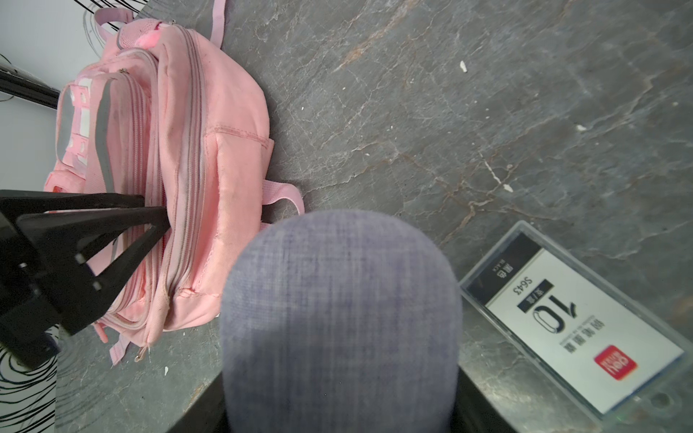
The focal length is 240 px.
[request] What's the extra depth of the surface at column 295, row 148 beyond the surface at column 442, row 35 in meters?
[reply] 0.056 m.
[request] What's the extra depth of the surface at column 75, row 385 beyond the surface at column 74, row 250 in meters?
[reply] 0.273 m.
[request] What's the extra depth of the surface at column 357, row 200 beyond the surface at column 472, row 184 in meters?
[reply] 0.038 m.
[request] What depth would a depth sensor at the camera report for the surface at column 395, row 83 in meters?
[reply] 0.200 m.
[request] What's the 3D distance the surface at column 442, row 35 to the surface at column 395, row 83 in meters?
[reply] 0.045 m.
